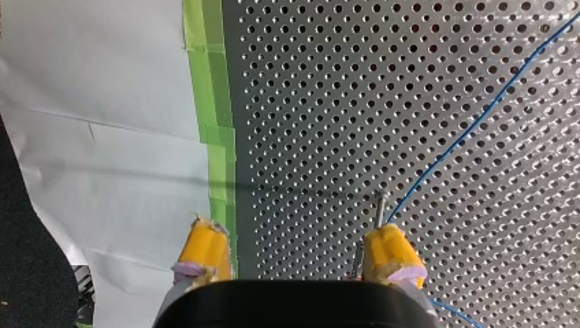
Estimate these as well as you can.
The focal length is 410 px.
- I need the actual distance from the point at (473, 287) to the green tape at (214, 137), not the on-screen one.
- 387 millimeters.
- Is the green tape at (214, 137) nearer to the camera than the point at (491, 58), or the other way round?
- The point at (491, 58).
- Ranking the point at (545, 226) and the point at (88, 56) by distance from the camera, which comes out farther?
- The point at (88, 56).
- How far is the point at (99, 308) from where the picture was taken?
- 788 millimeters.
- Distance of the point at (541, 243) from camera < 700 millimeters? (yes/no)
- Yes.
